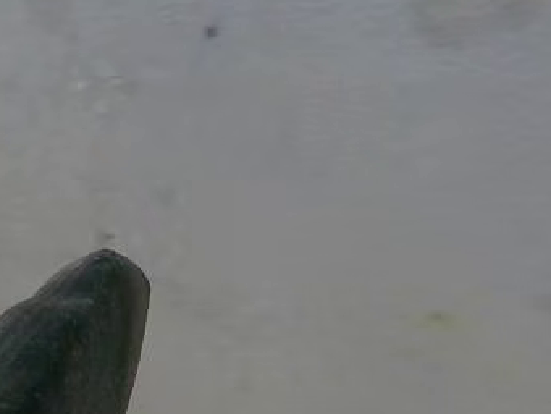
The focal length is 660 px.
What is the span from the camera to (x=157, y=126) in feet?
1.60

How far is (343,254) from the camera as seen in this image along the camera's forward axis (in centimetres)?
42.3

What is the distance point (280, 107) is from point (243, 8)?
62mm

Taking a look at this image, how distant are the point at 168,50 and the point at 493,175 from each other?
0.23 m

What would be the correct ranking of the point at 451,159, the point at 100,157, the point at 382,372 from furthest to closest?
the point at 100,157 > the point at 382,372 > the point at 451,159

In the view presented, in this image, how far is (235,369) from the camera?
0.54 meters

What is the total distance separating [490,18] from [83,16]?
307 millimetres

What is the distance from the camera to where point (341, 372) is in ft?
1.53

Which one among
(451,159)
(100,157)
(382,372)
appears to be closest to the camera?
(451,159)

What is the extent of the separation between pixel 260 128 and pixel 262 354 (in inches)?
7.42

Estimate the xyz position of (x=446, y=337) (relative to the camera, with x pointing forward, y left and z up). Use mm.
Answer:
(396, -105, -80)

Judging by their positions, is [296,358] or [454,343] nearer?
[454,343]

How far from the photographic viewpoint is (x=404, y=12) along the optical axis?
13.34 inches

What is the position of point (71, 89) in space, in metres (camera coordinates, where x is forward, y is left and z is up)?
(0.534, 0.163, 0.093)

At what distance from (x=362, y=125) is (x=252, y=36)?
0.09m

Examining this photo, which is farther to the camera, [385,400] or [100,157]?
[100,157]

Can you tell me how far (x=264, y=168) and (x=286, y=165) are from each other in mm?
19

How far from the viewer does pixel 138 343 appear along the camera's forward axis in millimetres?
100

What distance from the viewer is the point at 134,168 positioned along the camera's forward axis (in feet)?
1.71

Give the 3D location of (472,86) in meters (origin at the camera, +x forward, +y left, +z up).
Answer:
(0.331, -0.099, 0.060)

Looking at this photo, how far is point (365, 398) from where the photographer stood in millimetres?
460

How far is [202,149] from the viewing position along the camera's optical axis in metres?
0.47
